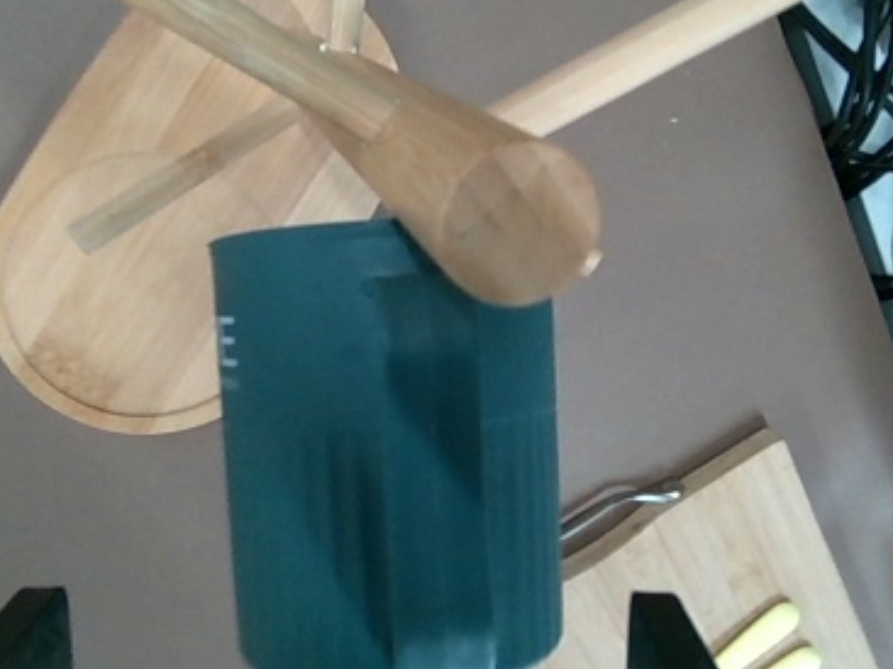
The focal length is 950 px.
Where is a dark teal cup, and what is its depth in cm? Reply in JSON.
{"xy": [386, 399], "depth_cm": 18.1}
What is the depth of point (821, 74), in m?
0.470
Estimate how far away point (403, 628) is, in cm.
18.3
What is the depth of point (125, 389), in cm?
42.1
